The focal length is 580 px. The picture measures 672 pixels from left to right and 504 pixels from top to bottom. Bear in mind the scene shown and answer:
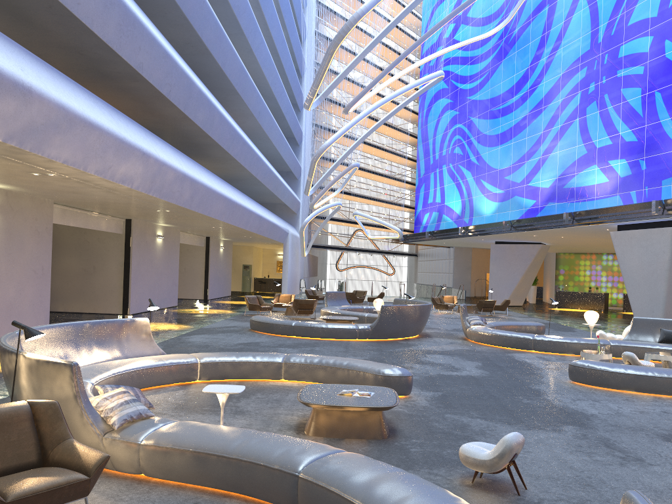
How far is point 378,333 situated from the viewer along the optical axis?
15639 millimetres

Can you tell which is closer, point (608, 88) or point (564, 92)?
point (608, 88)

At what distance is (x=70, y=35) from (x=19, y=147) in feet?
18.2

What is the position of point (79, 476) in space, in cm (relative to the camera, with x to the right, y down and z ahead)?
(-177, 142, 402)

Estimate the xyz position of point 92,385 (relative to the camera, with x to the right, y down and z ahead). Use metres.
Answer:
(-2.99, 1.40, 7.15)

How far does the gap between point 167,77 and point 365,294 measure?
20932 mm

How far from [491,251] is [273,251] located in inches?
732

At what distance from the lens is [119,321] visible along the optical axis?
9000mm

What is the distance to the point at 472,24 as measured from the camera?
1483 inches

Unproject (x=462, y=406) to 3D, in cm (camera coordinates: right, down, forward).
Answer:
(179, 191, 825)

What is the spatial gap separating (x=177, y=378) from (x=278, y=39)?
85.6ft

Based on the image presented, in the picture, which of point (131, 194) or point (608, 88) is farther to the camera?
point (608, 88)

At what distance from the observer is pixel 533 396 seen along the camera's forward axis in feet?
29.9

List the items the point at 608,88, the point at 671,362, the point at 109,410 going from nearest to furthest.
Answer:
the point at 109,410 < the point at 671,362 < the point at 608,88

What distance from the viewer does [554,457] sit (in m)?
6.08

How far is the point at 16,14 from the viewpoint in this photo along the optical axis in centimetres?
1158

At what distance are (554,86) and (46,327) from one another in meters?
27.8

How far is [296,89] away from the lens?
39609 mm

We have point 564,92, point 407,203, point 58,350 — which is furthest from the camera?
point 407,203

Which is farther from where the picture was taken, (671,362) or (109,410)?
(671,362)

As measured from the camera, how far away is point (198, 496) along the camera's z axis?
4.70m

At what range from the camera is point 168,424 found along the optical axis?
17.2ft

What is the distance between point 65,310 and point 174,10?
1108 cm
